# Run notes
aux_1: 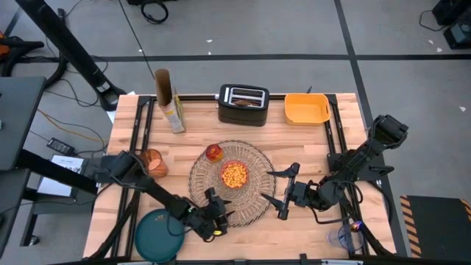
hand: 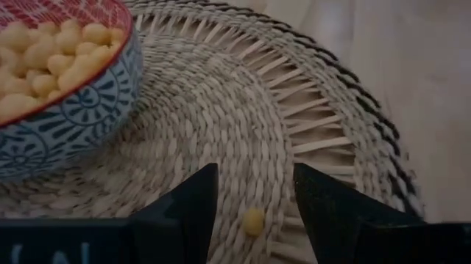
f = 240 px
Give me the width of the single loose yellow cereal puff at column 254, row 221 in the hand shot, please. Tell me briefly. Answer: Just about 0.011 m.
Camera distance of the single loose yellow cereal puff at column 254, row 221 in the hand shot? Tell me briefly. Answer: I'd estimate 0.120 m.
